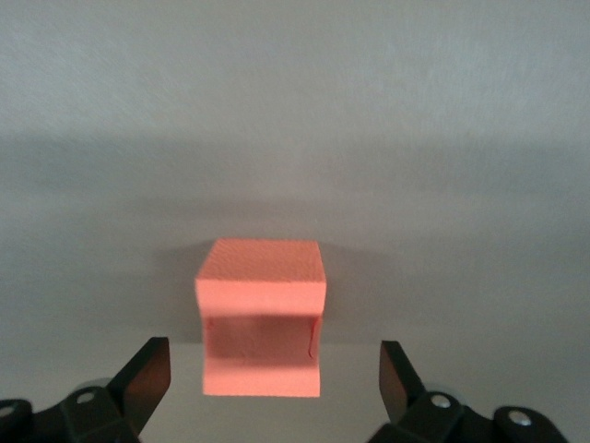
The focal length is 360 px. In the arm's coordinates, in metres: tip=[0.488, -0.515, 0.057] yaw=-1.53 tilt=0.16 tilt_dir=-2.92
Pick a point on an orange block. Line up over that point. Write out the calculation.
Orange block: at (263, 318)
Where the gripper would land: (275, 360)
Offset right in the image ≈ -0.004 m
Offset up in the image ≈ 0.021 m
Image right, in the arm's axes = (cos(yaw), sin(yaw)) = (cos(-1.53), sin(-1.53)) = (0.041, -0.999)
Image up, in the arm's axes = (-sin(yaw), cos(yaw)) = (0.999, 0.041)
Move = offset right · image right + offset up · image up = -0.004 · (0.041, -0.999) + 0.021 · (0.999, 0.041) = (0.021, 0.005) m
Goal = tip + move = (0.488, -0.515) + (0.021, 0.005) = (0.509, -0.510) m
Length of the move = √(0.021² + 0.005²) = 0.022 m
Lined up to begin with (within 0.02 m)? 0.022 ≥ 0.02, so no
